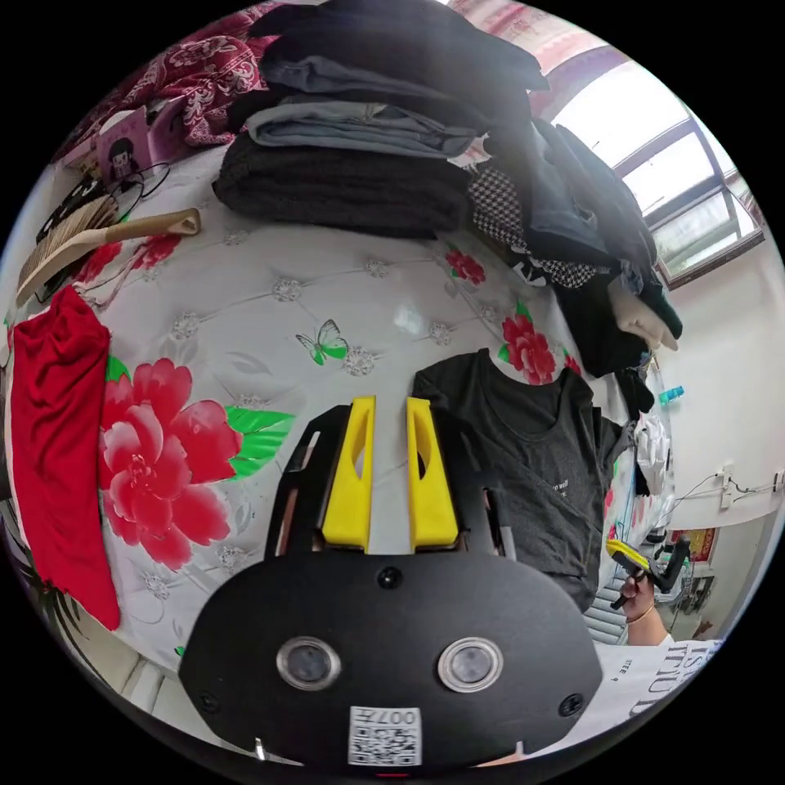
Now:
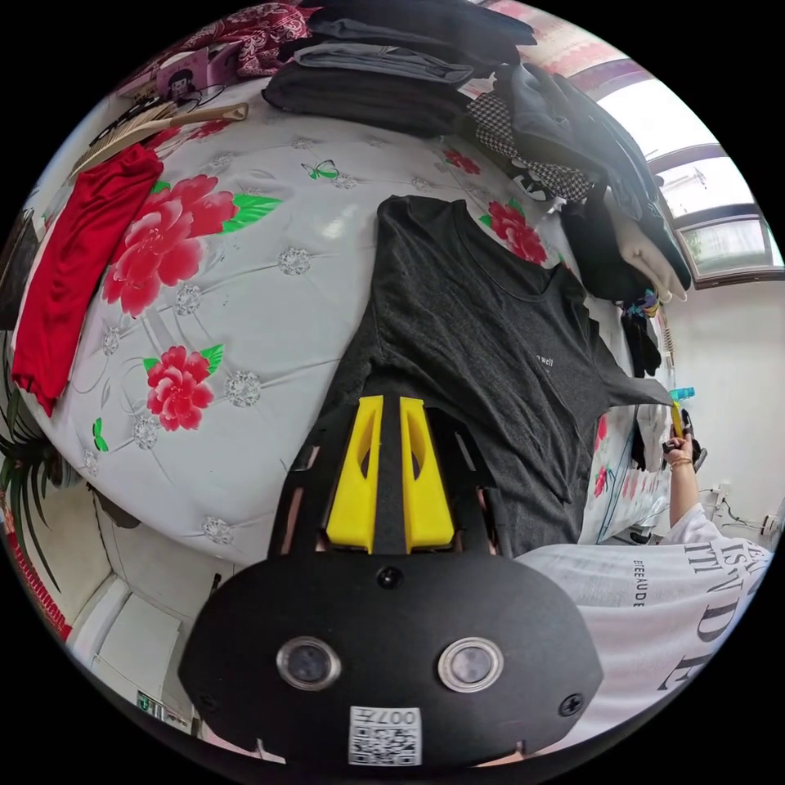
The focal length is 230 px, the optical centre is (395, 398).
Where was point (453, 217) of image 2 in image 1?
[479, 378]
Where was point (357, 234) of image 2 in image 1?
[393, 447]
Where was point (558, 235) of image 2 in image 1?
[558, 320]
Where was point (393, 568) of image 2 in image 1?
on the gripper
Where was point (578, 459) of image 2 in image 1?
[590, 541]
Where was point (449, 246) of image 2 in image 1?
[480, 422]
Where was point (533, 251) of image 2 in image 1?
[544, 365]
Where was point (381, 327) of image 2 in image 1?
hidden
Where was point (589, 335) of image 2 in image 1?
[595, 428]
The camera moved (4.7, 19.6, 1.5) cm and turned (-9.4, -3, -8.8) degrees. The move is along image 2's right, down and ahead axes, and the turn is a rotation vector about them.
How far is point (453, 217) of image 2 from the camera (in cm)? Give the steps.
Same point in image 1: (479, 378)
Lens distortion: too large to triangulate
Depth: about 25.2 cm
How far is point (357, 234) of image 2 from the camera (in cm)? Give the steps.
Same point in image 1: (393, 447)
Lens distortion: too large to triangulate
Depth: about 21.8 cm
